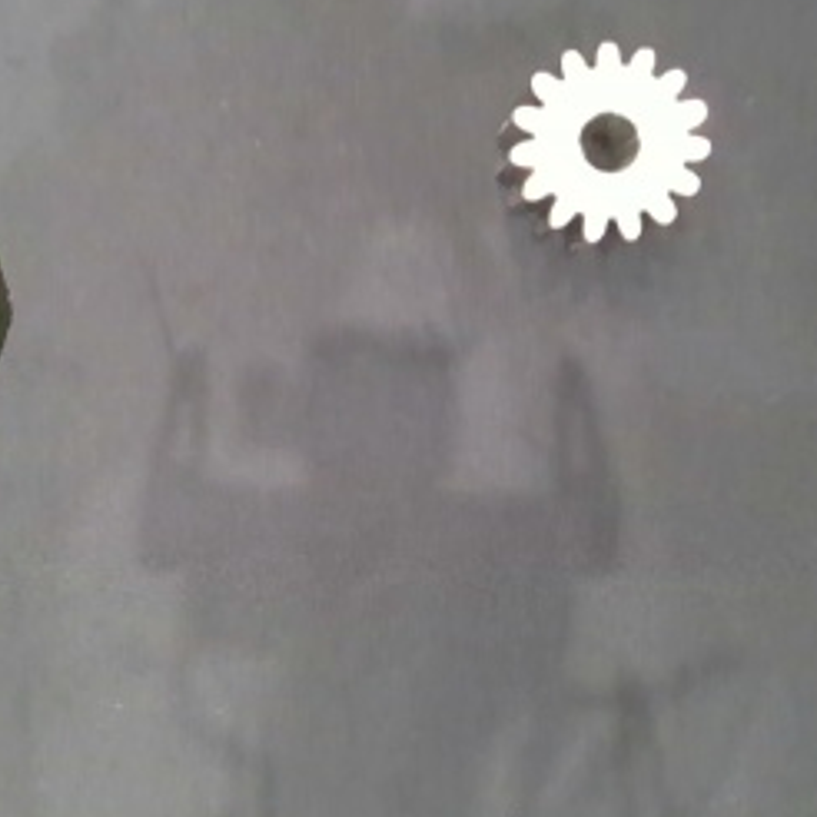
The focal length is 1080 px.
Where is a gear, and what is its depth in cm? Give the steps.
Location: (606, 147)
Edge pixels: (545, 220), (661, 75)
Size in pixels = sqrt((661 - 545)^2 + (220 - 75)^2) = 186 px
Physical size ≈ 4.6 cm
Distance = focal length * physical size / size in pixels = 1080 * 4.6 / 186 = 26.7 cm
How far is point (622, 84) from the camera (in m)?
0.271
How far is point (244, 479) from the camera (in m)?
0.307
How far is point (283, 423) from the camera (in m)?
0.306
